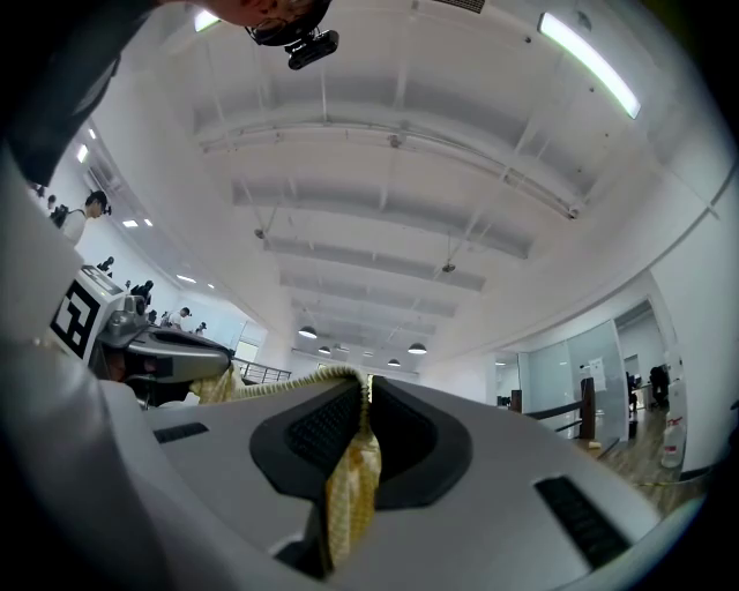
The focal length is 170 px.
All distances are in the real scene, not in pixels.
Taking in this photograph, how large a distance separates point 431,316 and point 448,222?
11.293 feet

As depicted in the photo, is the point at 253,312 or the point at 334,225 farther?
the point at 253,312

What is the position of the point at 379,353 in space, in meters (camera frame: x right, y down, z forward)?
(0.436, 2.728, 7.440)

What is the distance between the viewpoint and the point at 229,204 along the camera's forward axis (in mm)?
2708

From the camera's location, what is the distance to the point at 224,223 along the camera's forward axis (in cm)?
278.0

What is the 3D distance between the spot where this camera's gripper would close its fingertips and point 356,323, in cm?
650.9

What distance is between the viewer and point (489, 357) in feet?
12.648

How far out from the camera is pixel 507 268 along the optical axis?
321.3 centimetres

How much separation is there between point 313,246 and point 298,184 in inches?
63.53

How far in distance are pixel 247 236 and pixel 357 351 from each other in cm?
598.5

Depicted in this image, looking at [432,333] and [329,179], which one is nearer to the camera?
[329,179]

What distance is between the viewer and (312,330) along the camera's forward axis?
4875 mm

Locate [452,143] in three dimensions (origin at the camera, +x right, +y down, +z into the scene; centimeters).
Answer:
(89.1, -160.6, 143.2)

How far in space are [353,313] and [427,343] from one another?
3.372 m

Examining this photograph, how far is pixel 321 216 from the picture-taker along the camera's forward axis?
3.121m

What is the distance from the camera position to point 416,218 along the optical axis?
2.778 metres

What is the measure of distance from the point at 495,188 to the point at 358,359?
7.272 metres

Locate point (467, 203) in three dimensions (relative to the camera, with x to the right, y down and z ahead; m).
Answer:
(1.502, -1.365, 2.305)

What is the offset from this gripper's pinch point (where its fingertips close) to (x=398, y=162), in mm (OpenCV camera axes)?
(403, -1805, 1898)

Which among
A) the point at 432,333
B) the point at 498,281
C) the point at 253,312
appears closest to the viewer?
the point at 498,281

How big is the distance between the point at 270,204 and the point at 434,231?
3.005 m

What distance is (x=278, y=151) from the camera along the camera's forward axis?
1.993 meters

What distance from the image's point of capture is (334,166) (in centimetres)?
220.8

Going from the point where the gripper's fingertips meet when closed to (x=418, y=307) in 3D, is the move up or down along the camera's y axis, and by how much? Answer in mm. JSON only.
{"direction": "down", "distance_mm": 415}

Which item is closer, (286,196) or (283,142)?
(283,142)

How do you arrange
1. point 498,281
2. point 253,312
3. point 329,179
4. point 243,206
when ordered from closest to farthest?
point 329,179
point 243,206
point 498,281
point 253,312

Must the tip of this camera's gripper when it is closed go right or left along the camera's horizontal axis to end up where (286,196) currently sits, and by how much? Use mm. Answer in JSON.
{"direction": "left", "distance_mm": 1484}
